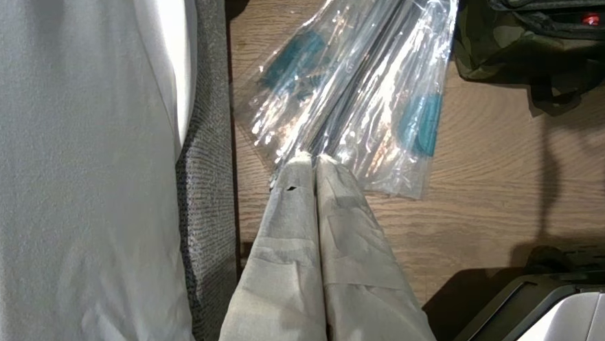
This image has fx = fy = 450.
**Question:** Camera-wise, pixel (88, 209) or pixel (204, 262), which is closer?
(a) pixel (88, 209) (b) pixel (204, 262)
**Answer:** (a)

**Question:** Of pixel (59, 69) and pixel (276, 110), which sits deeper in the scene?
(a) pixel (276, 110) (b) pixel (59, 69)
**Answer:** (a)

**Question:** Pixel (116, 116): less than 20 inches from camera?
(a) Yes (b) No
**Answer:** (a)

**Question:** Measure how far pixel (88, 209) and pixel (307, 29) are from each other.
(a) 19.9 inches (b) 28.6 inches (c) 59.5 inches (d) 41.3 inches
**Answer:** (a)

